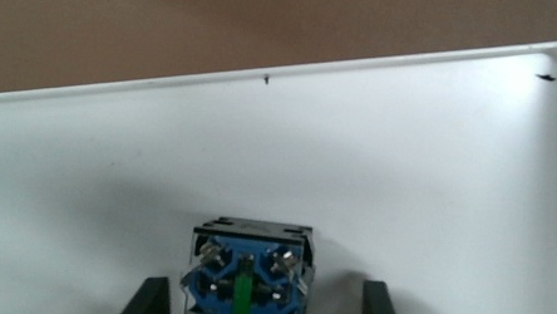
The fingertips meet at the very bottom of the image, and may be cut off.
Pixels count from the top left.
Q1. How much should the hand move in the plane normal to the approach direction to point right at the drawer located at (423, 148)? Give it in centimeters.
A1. Go 5.2 cm to the right and 5.1 cm up.

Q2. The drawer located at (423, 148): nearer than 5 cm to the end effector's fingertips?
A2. No.

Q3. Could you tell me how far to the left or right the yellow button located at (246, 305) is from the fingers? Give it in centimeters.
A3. Probably 0.5 cm to the left.

